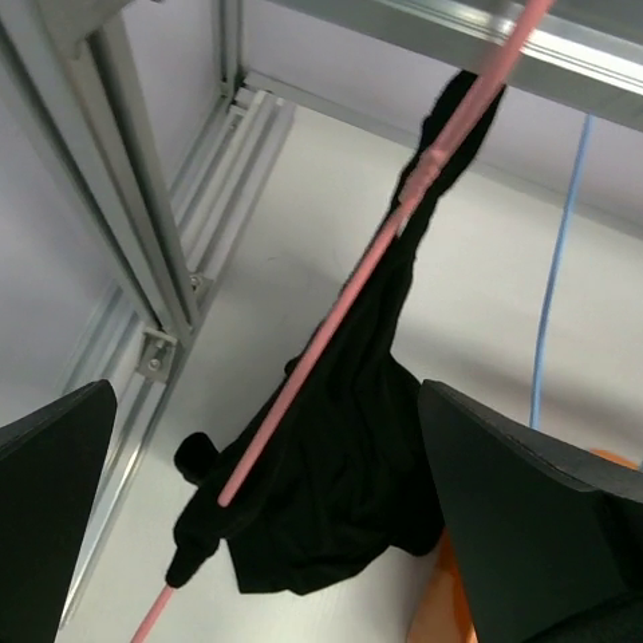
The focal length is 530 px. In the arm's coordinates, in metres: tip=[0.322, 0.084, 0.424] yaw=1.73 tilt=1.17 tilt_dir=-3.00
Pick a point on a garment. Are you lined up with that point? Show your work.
Garment: at (338, 489)
Spot straight below the gripper: (261, 414)
Gap right in the image ~ 0.081 m
Gap up in the image ~ -0.032 m
Image right, in the arm's axes = (cos(yaw), sin(yaw)) = (cos(1.73), sin(1.73)) = (-0.159, 0.987)
Image up, in the arm's axes = (-sin(yaw), cos(yaw)) = (-0.987, -0.159)
Move = gap right * image right + gap up * image up = 0.081 * (-0.159, 0.987) + (-0.032) * (-0.987, -0.159) = (0.019, 0.085) m
Goal = tip + move = (0.322, 0.084) + (0.019, 0.085) = (0.341, 0.169) m
Distance to move = sqrt(0.019**2 + 0.085**2) = 0.087 m
Lined up (within 0.02 m)? 0.087 >= 0.02, so no
